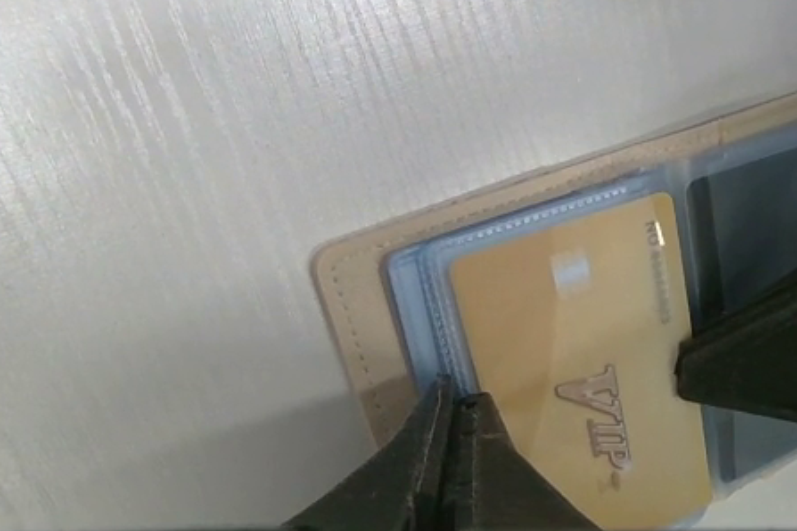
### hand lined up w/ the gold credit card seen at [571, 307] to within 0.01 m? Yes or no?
no

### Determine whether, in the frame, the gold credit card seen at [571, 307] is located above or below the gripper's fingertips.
above

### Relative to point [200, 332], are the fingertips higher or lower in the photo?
lower

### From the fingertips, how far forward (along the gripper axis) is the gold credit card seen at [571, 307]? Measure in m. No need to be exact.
0.02 m

